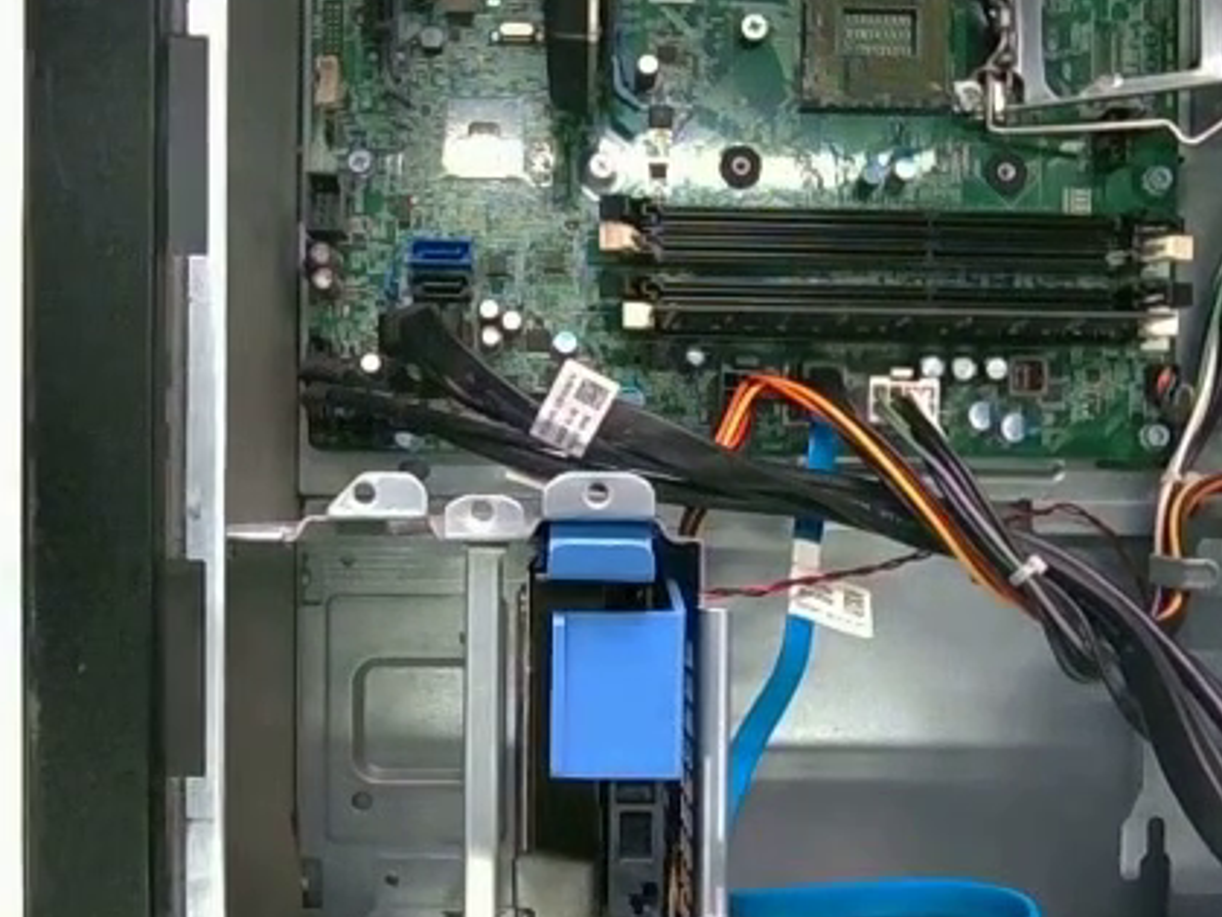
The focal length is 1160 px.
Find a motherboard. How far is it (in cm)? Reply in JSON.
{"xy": [647, 114], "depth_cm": 32.2}
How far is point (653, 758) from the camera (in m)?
0.182
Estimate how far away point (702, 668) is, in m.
0.194
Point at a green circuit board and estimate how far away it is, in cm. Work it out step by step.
Position in the image: (810, 56)
Opposite edges: (313, 120), (1174, 143)
Size in pixels = sqrt((1174 - 313)**2 + (143 - 120)**2) = 861 px
Actual size ~ 24.2 cm
Depth = focal length * actual size / size in pixels = 1160 * 24.2 / 861 = 32.6 cm
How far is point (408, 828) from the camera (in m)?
0.333
